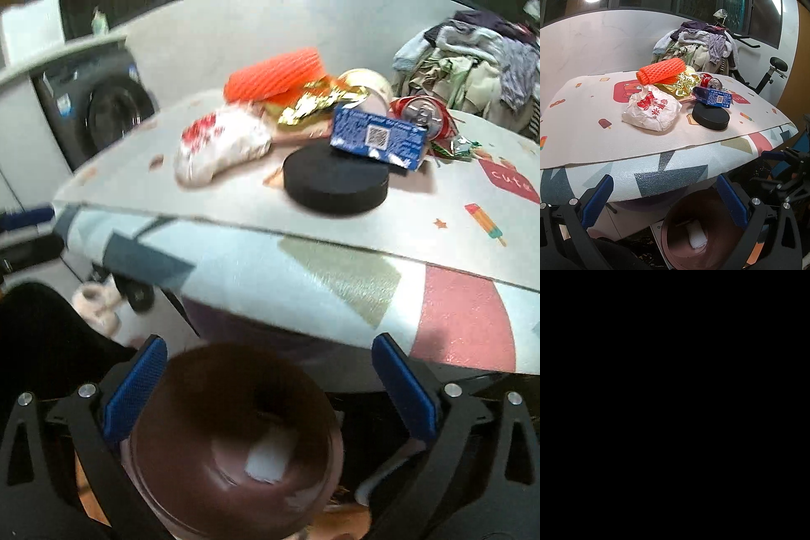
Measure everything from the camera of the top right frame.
[request] How much is the distance from the spot at pixel (659, 70) to the tabletop near (585, 182)?
[reply] 28.1 cm
[request] Depth to the tabletop near (585, 182), please.
[reply] 14.7 cm
[request] What is the distance between the camera and the spot at pixel (659, 70)?
[reply] 27.9 cm
[request] From the camera's point of view, which is nearer: the spot at pixel (599, 123) or the spot at pixel (750, 61)?
[reply] the spot at pixel (599, 123)
[request] camera to the spot at pixel (604, 215) distance pls
[reply] 47.7 cm
[request] Where along the depth axis is the spot at pixel (613, 160), counting from the camera?
[reply] 18.4 cm
[request] Work out how far the spot at pixel (604, 215) is from the spot at pixel (750, 61).
[reply] 199.2 cm
